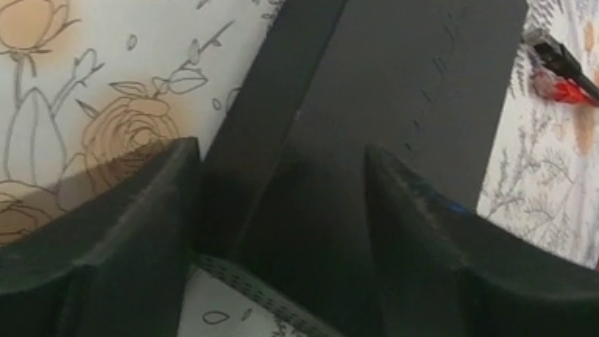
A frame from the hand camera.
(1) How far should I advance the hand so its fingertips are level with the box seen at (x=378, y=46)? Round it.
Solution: approximately 4 centimetres
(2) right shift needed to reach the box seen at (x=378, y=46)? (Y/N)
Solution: Y
